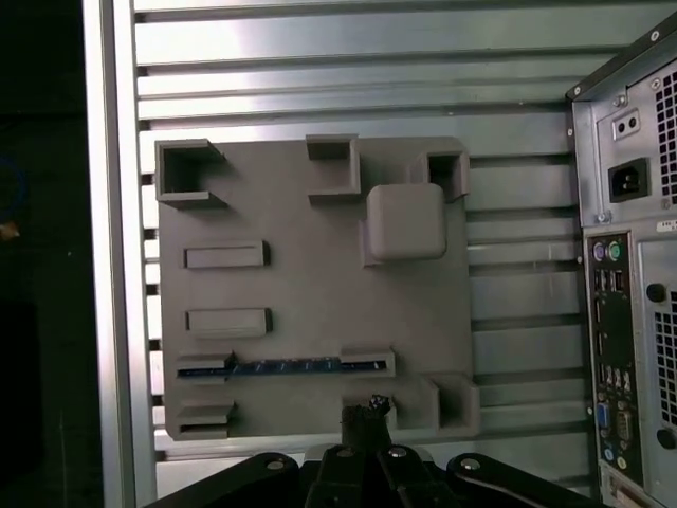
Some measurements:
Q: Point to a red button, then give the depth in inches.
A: This image doesn't seem to have a red button in it.
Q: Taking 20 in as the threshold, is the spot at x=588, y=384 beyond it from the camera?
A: No
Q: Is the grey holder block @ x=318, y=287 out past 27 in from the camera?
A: No
